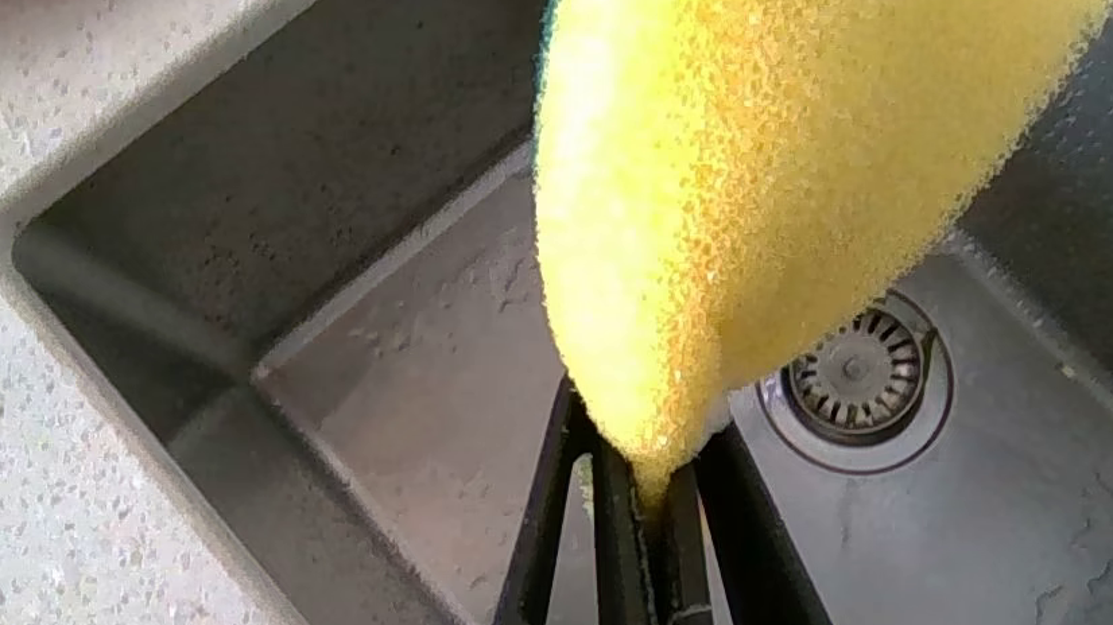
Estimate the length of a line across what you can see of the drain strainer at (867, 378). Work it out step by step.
Real span ≈ 8.8 cm
Edge pixels: (807, 424), (918, 340)
Apparent span = √((918 - 807)² + (424 - 340)²) = 139 px
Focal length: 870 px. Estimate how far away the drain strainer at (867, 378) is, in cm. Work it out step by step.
Depth = focal length · real span / apparent span = 870 · 8.8 / 139 = 55.1 cm
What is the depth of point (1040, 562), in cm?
50.3
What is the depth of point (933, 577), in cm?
50.2
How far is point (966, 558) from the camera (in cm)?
50.4
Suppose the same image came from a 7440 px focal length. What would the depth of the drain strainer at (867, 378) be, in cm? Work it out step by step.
Depth = focal length · real span / apparent span = 7440 · 8.8 / 139 = 471.0 cm
